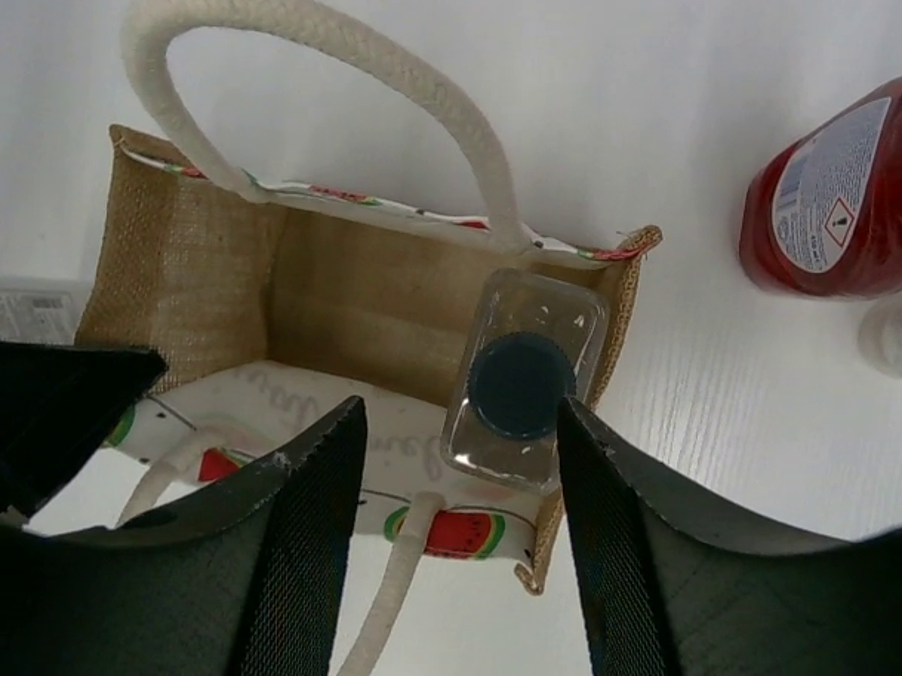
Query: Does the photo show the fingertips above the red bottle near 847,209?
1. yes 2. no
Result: 2. no
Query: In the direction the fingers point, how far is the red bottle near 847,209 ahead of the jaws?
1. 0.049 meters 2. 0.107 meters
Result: 2. 0.107 meters
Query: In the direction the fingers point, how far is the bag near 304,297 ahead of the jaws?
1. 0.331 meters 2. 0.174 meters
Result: 2. 0.174 meters
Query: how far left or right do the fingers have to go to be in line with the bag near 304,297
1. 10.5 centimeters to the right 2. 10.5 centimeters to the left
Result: 2. 10.5 centimeters to the left
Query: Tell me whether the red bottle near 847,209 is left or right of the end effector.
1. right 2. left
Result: 1. right
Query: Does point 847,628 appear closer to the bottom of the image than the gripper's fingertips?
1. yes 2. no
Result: 1. yes
